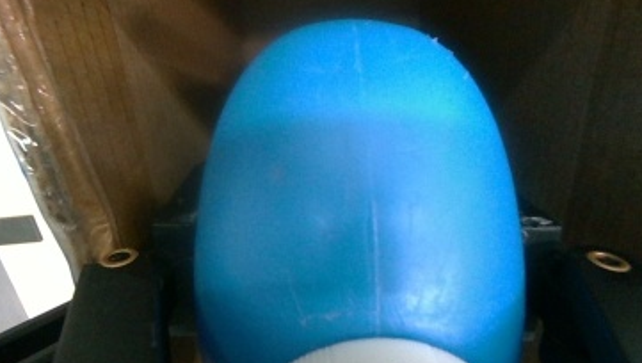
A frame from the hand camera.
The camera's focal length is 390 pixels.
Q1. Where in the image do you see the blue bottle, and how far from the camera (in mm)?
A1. x=358, y=209, 62 mm

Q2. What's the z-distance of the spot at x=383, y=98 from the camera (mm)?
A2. approximately 66 mm

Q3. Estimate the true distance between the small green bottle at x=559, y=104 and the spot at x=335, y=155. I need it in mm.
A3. can't see any small green bottle

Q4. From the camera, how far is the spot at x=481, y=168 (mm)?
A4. approximately 68 mm

